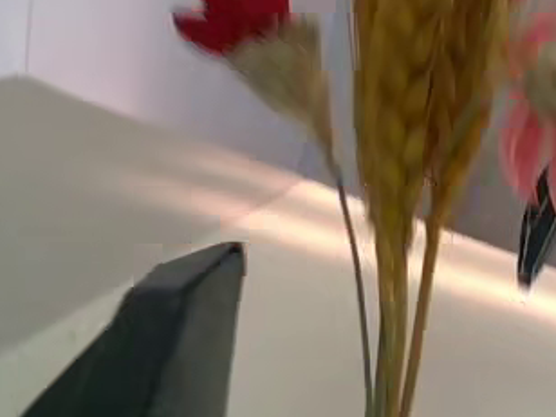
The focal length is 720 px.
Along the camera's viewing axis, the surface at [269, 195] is 77 cm out.
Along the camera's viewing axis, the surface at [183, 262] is 9 cm out.
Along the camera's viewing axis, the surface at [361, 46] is 11 cm out.
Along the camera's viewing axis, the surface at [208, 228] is 67 cm out.
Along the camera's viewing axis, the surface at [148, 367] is 7 cm out.
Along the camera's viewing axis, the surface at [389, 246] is 11 cm out.
